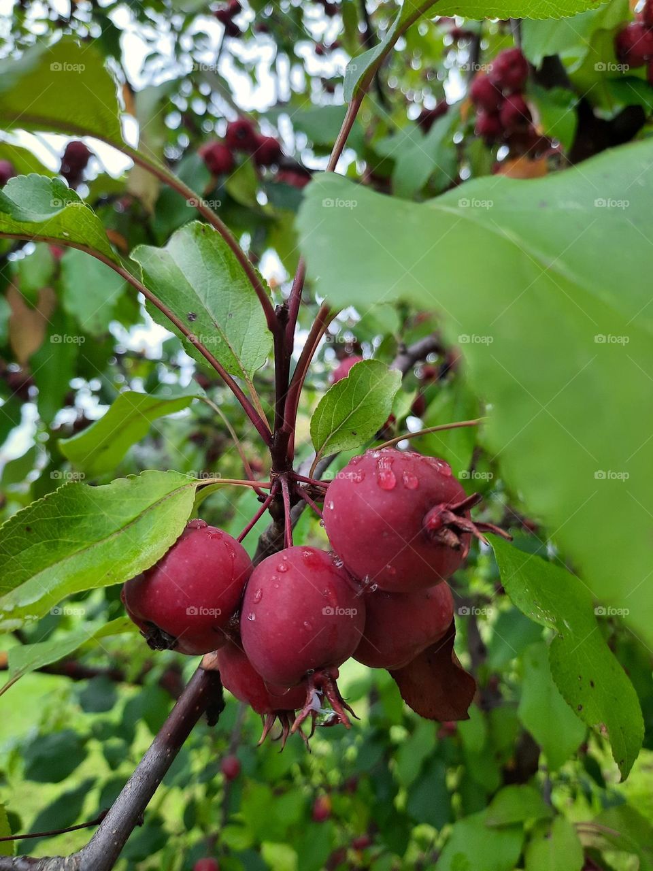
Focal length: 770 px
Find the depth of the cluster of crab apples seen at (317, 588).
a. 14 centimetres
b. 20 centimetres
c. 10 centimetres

a

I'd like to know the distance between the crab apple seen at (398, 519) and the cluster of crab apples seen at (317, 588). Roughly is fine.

2 centimetres

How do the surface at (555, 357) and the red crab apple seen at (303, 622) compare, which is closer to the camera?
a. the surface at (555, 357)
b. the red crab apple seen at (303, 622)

a

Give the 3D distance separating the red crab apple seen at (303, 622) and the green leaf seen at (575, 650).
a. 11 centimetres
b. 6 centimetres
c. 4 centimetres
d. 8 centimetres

b

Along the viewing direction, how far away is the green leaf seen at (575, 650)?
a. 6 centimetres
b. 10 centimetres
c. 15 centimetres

c

